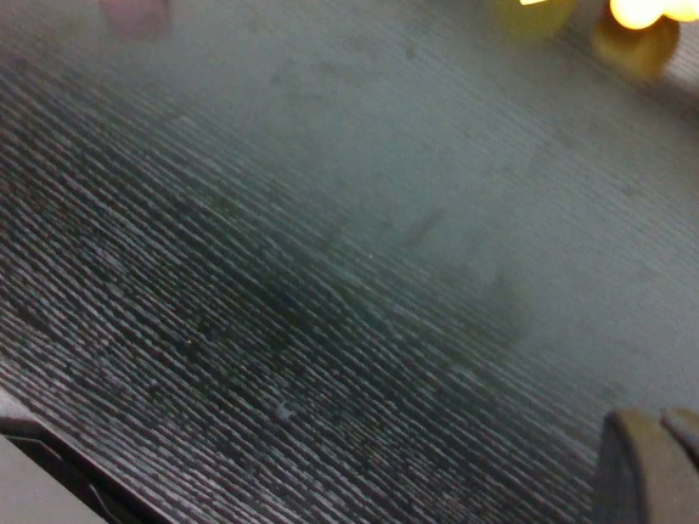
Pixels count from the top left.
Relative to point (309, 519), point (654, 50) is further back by 8.6 cm.
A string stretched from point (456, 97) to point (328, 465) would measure 20.6 cm.
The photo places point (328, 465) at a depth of 34.3 cm.
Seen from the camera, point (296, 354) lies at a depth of 35.7 cm.
